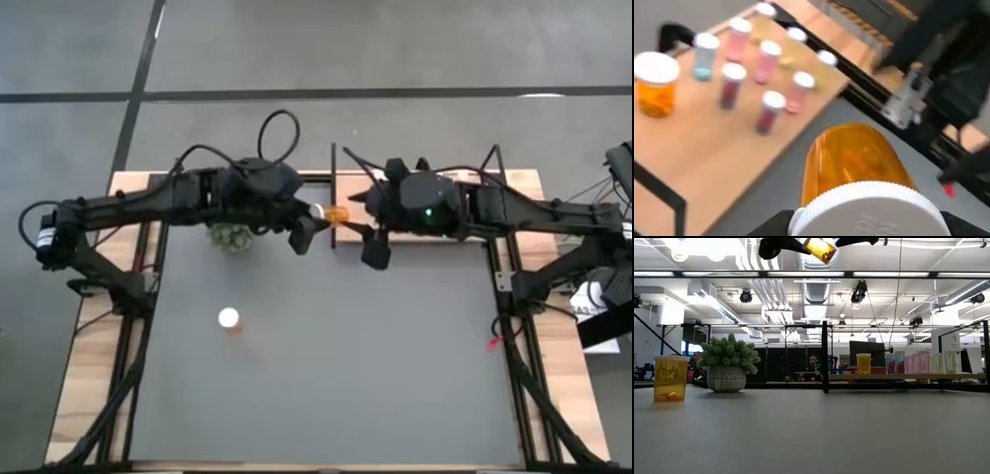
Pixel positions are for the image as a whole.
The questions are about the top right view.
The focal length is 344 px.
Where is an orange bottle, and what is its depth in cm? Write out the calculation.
Pixel: (655, 84)
Edges: (654, 51), (654, 116)
Size in the image = 116 - 51 = 65 px
Physical size: about 7.4 cm
Distance = focal length * physical size / size in the image = 344 * 7.4 / 65 = 39.2 cm
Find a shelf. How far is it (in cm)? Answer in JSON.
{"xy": [704, 158], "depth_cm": 40.7}
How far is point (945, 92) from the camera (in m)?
0.53
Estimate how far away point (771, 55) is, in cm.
46.1
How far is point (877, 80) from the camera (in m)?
0.68
